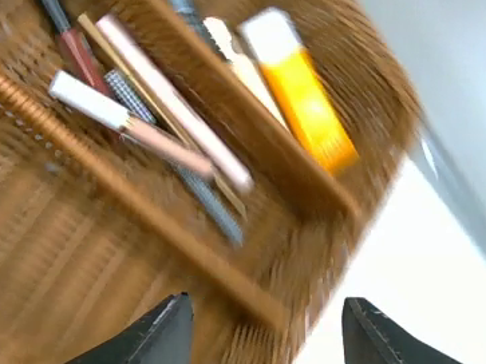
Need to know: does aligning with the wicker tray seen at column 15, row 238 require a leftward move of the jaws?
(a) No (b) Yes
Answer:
(b)
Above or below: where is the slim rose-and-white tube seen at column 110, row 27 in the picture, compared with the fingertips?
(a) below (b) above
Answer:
(b)
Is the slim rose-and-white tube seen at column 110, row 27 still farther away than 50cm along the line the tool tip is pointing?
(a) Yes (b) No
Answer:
(b)
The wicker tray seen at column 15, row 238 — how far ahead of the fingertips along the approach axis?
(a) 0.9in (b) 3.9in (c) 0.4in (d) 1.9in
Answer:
(b)
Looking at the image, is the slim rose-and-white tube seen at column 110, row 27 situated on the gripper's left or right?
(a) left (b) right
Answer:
(a)
